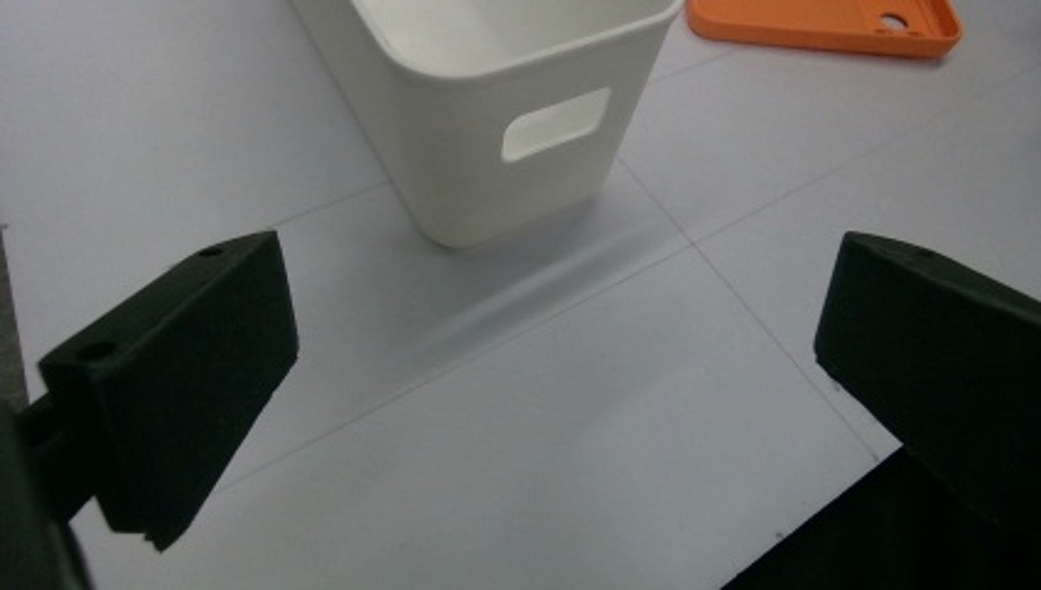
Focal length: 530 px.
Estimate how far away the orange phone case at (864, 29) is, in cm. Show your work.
Physical size ≈ 15.7 cm
Opposite edges: (696, 29), (961, 29)
Size in pixels = 961 - 696 = 265 px
Depth = focal length × physical size / size in pixels = 530 × 15.7 / 265 = 31.4 cm
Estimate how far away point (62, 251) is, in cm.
20.4
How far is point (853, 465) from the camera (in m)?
0.19
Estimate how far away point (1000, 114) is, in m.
0.29
